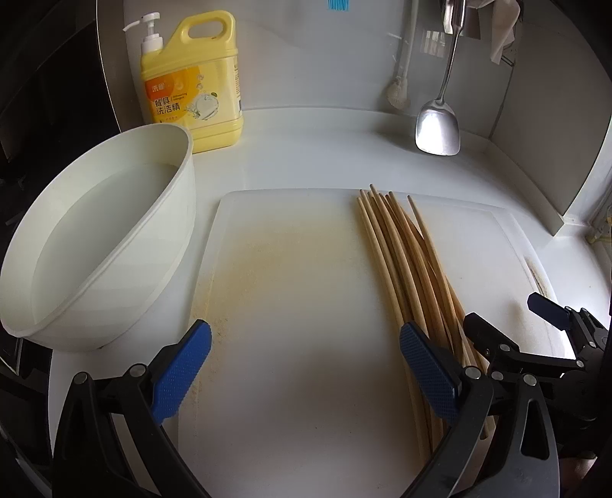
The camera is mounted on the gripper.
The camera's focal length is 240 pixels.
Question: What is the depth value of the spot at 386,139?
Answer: Around 36.1 centimeters.

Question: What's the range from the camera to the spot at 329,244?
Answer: Around 19.3 centimeters.

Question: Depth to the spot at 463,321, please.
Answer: Around 14.0 centimeters.

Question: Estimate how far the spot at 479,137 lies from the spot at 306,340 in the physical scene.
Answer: Around 56.4 centimeters.

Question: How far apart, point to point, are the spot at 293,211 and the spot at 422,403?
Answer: Around 19.1 centimeters.

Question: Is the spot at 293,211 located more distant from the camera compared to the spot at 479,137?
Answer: Nope.

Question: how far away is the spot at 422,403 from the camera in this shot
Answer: Around 11.5 centimeters.

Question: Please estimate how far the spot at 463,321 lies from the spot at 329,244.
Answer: Around 12.5 centimeters.

